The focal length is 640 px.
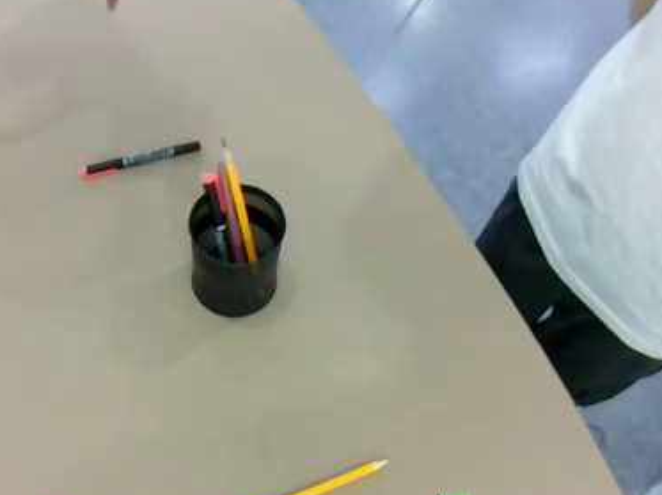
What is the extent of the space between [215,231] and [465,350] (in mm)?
265

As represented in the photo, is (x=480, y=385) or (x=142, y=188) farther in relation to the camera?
(x=142, y=188)

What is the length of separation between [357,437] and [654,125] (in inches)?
17.70

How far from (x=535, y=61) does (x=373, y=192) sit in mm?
2031

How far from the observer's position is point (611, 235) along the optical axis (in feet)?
2.39

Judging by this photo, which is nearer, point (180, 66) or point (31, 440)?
point (31, 440)

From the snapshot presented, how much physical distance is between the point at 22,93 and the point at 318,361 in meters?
0.48

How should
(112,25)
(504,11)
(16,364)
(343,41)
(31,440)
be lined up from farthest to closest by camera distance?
(504,11) → (343,41) → (112,25) → (16,364) → (31,440)

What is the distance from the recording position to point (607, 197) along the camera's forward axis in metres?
0.71

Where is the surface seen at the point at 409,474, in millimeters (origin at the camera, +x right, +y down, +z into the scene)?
(72, 197, 541)

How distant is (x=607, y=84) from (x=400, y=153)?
259 mm

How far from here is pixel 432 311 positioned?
63.2 centimetres

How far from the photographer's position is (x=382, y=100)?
85.15 inches

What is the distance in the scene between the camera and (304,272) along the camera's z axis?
2.077 feet

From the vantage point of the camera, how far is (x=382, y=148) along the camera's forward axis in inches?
28.99

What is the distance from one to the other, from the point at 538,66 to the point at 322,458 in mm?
2262

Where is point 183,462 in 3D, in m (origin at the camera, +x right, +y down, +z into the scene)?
(-0.124, 0.182, 0.515)

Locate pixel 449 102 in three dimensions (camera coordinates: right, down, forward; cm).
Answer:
(42.1, -51.4, 221.2)

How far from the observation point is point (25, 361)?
54.0 centimetres

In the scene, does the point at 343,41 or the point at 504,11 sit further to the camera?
the point at 504,11

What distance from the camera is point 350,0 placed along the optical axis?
8.059 feet

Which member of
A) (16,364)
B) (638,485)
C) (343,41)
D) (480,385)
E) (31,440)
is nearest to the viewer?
(31,440)

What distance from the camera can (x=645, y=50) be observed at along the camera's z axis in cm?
62.2
